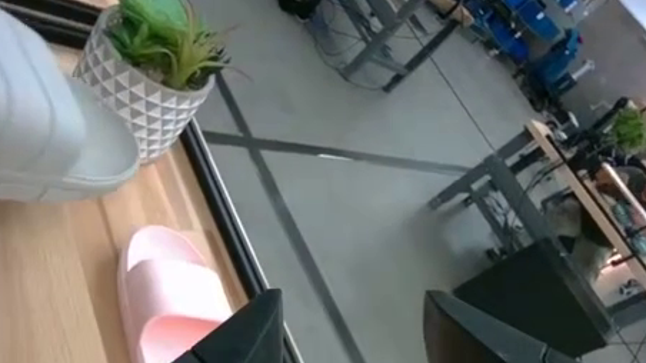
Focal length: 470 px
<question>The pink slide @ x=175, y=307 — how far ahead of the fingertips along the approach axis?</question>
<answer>26.2 centimetres.</answer>
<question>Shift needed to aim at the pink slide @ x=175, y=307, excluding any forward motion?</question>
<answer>Left 13.9 centimetres / down 15.4 centimetres.</answer>
